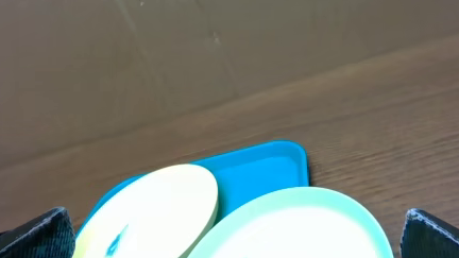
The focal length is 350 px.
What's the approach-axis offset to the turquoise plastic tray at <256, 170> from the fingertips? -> 28.9cm from the fingertips.
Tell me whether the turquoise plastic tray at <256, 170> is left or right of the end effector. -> Right, no doubt.
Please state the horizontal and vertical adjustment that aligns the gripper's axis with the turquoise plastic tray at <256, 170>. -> Go 2.4cm right and 19.0cm down.
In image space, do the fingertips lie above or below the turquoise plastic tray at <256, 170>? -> The fingertips appear below the turquoise plastic tray at <256, 170> in the photo.
